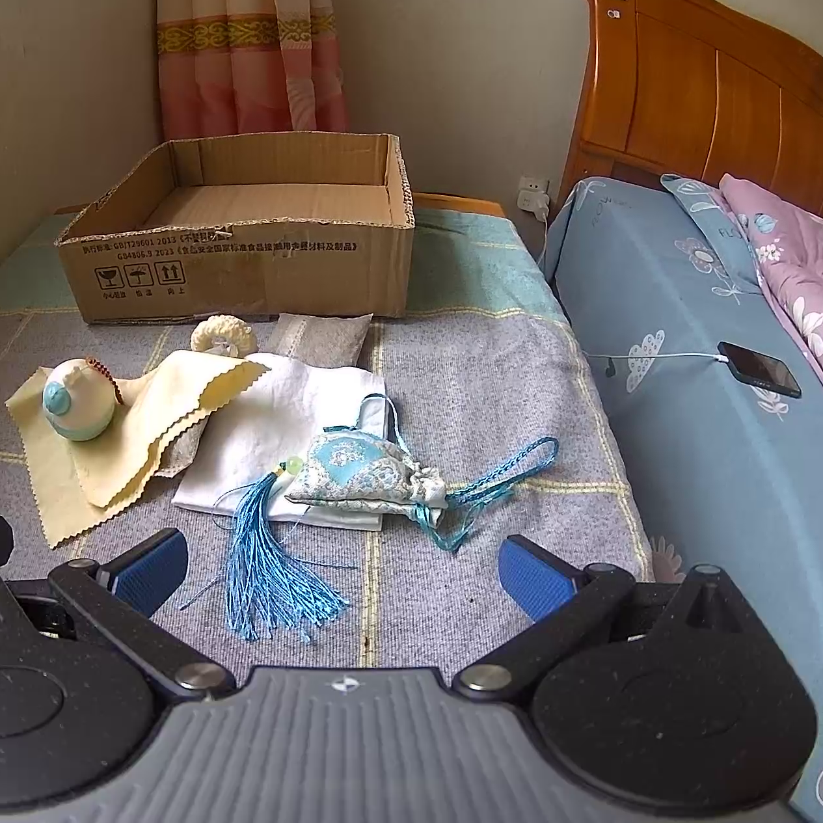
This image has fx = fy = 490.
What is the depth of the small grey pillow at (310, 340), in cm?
31.8
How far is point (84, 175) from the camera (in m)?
0.562
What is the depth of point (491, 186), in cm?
119.0
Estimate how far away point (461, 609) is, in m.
0.204
